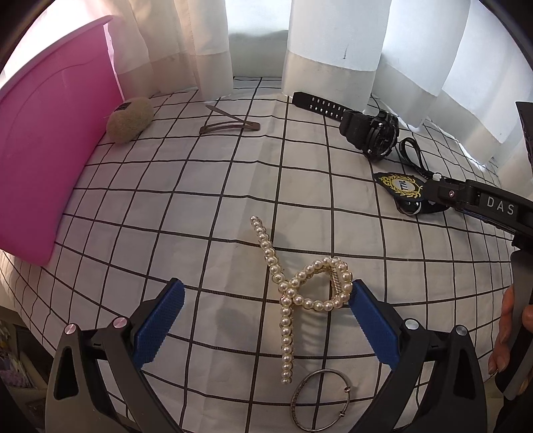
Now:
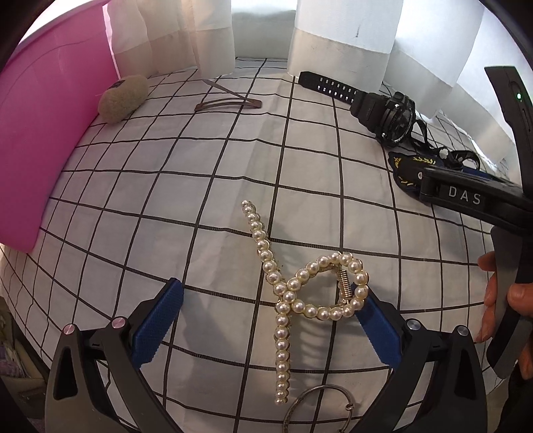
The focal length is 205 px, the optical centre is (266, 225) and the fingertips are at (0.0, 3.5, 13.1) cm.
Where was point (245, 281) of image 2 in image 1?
[254, 283]
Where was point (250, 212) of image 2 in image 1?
[257, 226]
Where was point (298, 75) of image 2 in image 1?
[291, 95]
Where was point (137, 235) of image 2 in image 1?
[157, 248]
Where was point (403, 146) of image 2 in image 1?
[389, 157]
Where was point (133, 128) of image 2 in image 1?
[142, 149]
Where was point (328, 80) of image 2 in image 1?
[319, 99]
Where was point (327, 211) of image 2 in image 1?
[320, 222]
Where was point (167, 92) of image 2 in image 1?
[171, 113]
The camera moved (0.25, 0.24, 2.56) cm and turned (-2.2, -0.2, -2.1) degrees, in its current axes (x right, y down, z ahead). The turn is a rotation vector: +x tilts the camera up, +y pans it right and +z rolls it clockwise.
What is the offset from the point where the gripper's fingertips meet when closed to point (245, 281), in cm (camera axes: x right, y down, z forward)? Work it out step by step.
Same point in image 1: (254, 283)
Lens distortion: small
Corrected for the turn = (254, 283) rotated by (2.2, 0.2, 2.1) degrees = (253, 274)
Parallax in x = 253 − 245 = 8 px, too small to triangulate
Depth by eye ≈ 11.5 cm
Right of the camera = (x − centre x) × depth ÷ focal length = (245 − 266) × 11.5 ÷ 205 = -1.2 cm
Down from the camera = (y − centre y) × depth ÷ focal length = (281 − 225) × 11.5 ÷ 205 = 3.1 cm
From the fingertips = (right, down, depth) − fingertips = (-1.2, 3.1, 11.5) − (0.0, 3.5, 13.1) = (-1.2, -0.4, -1.6) cm
Between the fingers? yes
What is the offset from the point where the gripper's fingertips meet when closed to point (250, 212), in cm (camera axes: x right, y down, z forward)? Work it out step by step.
Same point in image 1: (257, 226)
Lens distortion: small
Corrected for the turn = (257, 226) rotated by (2.2, 0.2, 2.1) degrees = (258, 218)
Parallax in x = 258 − 250 = 8 px, too small to triangulate
Depth by eye ≈ 12.1 cm
Right of the camera = (x − centre x) × depth ÷ focal length = (250 − 266) × 12.1 ÷ 205 = -0.9 cm
Down from the camera = (y − centre y) × depth ÷ focal length = (212 − 225) × 12.1 ÷ 205 = -0.8 cm
From the fingertips = (right, down, depth) − fingertips = (-0.9, -0.8, 12.1) − (0.0, 3.5, 13.1) = (-0.9, -4.3, -1.0) cm
Between the fingers? no
